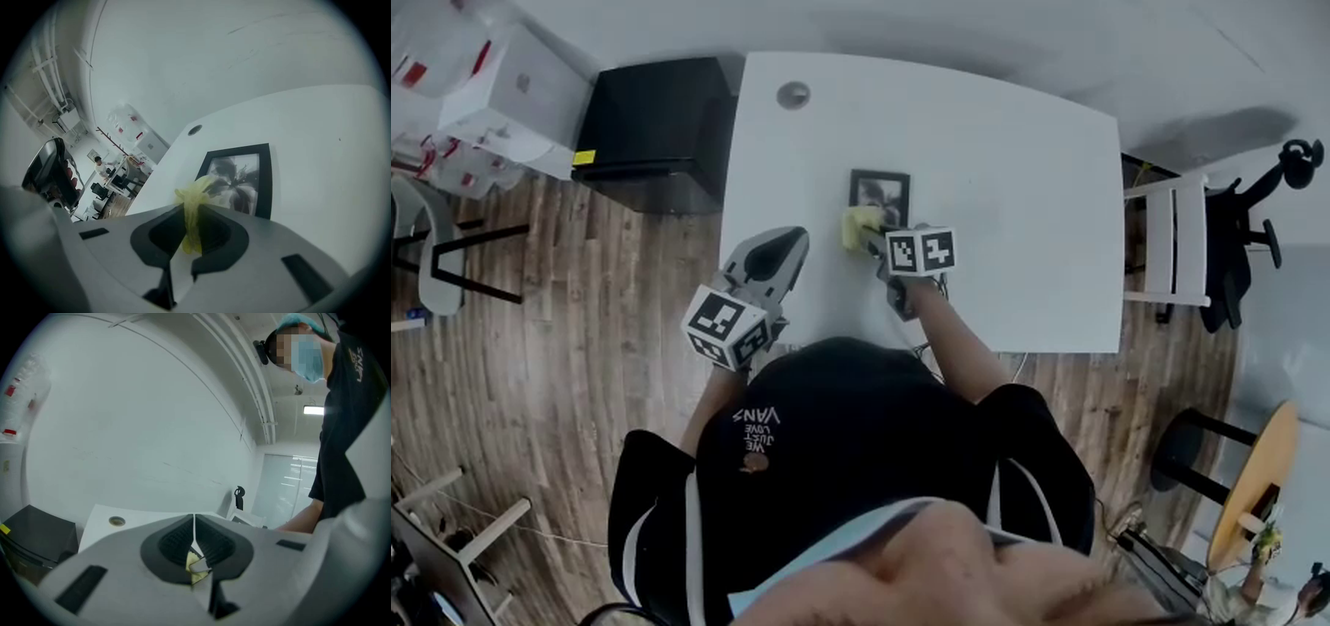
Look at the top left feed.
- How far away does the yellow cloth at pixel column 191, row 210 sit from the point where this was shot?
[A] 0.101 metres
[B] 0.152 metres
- [A] 0.101 metres
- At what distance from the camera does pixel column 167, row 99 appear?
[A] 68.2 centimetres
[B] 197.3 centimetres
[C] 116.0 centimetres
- [A] 68.2 centimetres
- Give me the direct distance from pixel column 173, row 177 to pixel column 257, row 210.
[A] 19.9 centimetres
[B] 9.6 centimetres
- [A] 19.9 centimetres
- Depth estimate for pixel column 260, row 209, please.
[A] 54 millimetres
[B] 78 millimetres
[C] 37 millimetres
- [B] 78 millimetres
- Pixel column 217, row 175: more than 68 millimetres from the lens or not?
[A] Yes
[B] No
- [A] Yes
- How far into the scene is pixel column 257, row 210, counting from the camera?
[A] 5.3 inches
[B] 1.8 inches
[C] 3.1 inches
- [C] 3.1 inches
